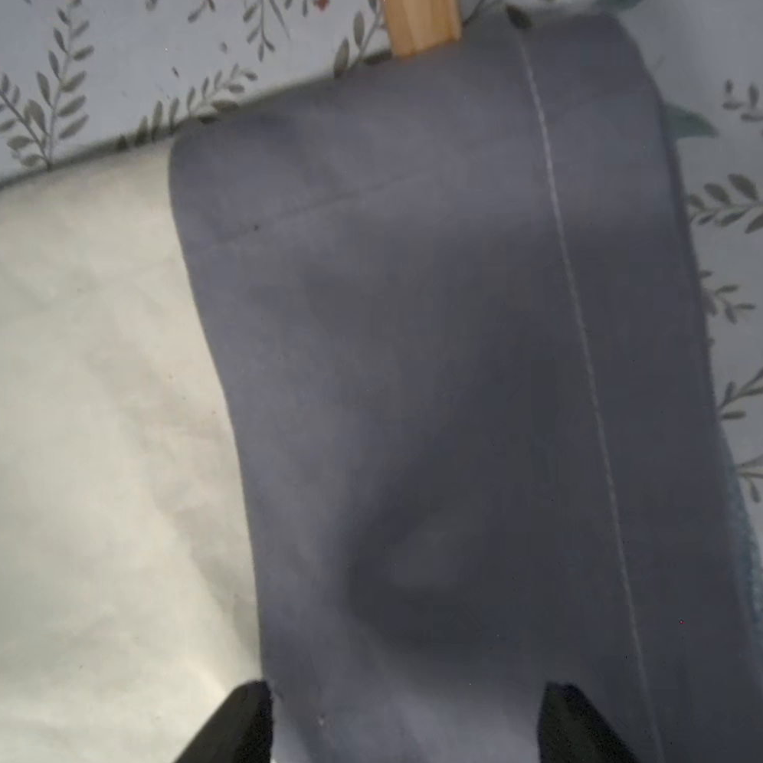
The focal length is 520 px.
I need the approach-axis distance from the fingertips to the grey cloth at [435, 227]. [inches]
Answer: 1.8
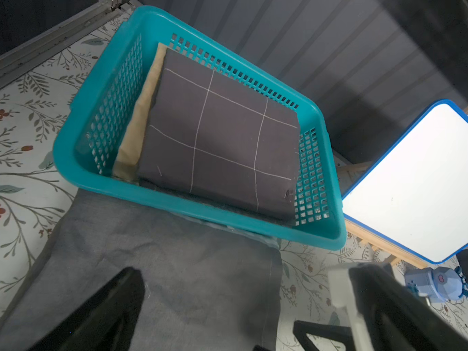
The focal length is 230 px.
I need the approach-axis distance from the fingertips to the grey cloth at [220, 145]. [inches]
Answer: 9.1
